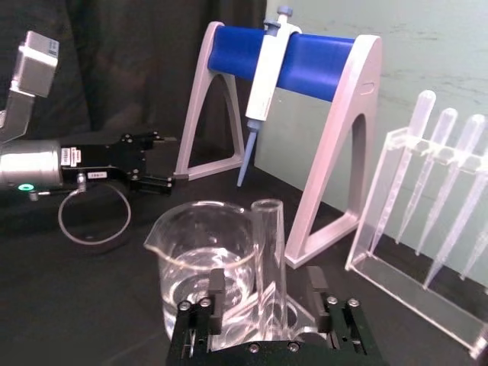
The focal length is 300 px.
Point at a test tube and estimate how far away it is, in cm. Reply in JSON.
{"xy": [447, 117], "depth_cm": 27.8}
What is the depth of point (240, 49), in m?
0.446
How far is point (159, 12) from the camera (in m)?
0.737
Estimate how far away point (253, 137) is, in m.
0.415
